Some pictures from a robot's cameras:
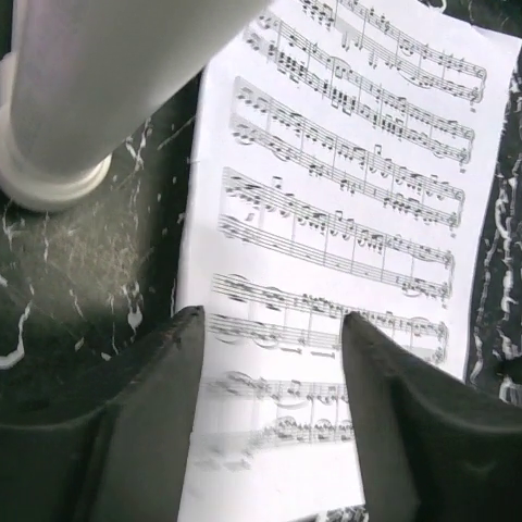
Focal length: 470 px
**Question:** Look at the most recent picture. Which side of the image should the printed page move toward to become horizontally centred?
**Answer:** left

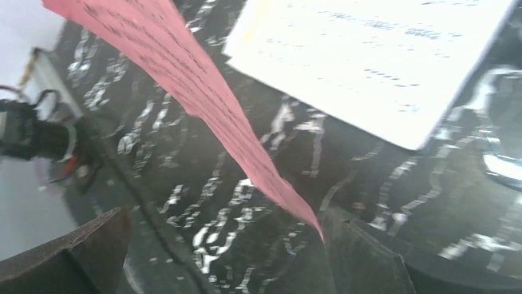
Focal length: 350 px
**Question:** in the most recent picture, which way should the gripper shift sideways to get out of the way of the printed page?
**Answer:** left

